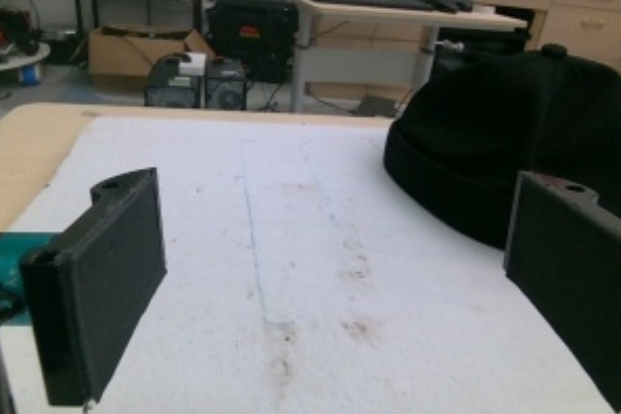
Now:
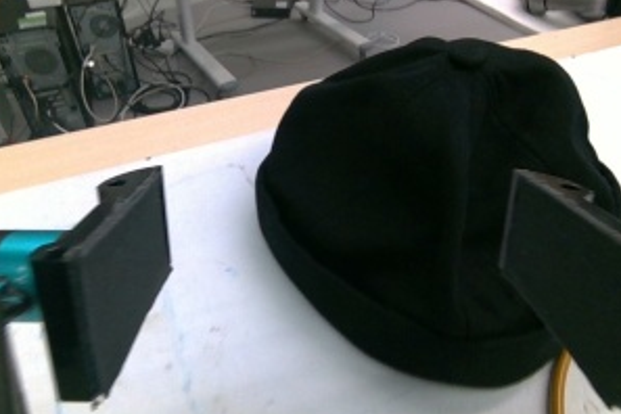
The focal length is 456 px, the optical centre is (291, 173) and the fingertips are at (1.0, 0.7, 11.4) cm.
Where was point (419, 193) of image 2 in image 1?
[510, 122]
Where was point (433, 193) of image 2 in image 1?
[520, 121]
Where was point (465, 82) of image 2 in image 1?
[550, 62]
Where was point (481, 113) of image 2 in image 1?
[560, 82]
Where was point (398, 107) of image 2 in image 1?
[502, 74]
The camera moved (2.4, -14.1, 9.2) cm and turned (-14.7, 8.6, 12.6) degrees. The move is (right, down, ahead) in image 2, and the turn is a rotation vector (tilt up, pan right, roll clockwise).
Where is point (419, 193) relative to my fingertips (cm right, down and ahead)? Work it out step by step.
Same point in image 1: (510, 122)
Lens distortion: small
With the camera's turn undone = (510, 122) rotated by (14.7, -8.6, -12.6) degrees = (415, -37)
Parallax in y = -37 − 193 = -230 px
Pixels from centre = -37 − 173 = -210 px
Depth = (focal length × move down − pixels from centre × move ahead) ÷ parallax = (456 × (-14.1) − (-210) × 9.2) ÷ (-230) = (-6429.6 − (-1932)) ÷ (-230) = -4497.6 ÷ (-230) = 19.6 cm
Right of the camera = (x − centre x) × depth ÷ focal length = (419 − 291) × 19.6 ÷ 456 = 5.5 cm
Down from the camera = (y − centre y) × depth ÷ focal length = (193 − 173) × 19.6 ÷ 456 = 0.9 cm
From the fingertips = (right, down, depth) − fingertips = (5.5, 0.9, 19.6) − (1.0, 0.7, 11.4) = (4.5, 0.2, 8.2) cm
Between the fingers? no
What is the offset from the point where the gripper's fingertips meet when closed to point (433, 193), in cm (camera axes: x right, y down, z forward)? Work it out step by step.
Same point in image 1: (520, 121)
Lens distortion: small
With the camera's turn undone = (520, 121) rotated by (14.7, -8.6, -12.6) degrees = (424, -40)
Parallax in y = -40 − 193 = -233 px
Pixels from centre = -40 − 173 = -213 px
Depth = (focal length × move down − pixels from centre × move ahead) ÷ parallax = (456 × (-14.1) − (-213) × 9.2) ÷ (-233) = (-6429.6 − (-1959.6)) ÷ (-233) = -4470 ÷ (-233) = 19.2 cm
Right of the camera = (x − centre x) × depth ÷ focal length = (433 − 291) × 19.2 ÷ 456 = 6.0 cm
Down from the camera = (y − centre y) × depth ÷ focal length = (193 − 173) × 19.2 ÷ 456 = 0.8 cm
From the fingertips = (right, down, depth) − fingertips = (6.0, 0.8, 19.2) − (1.0, 0.7, 11.4) = (5.0, 0.1, 7.8) cm
Between the fingers? no
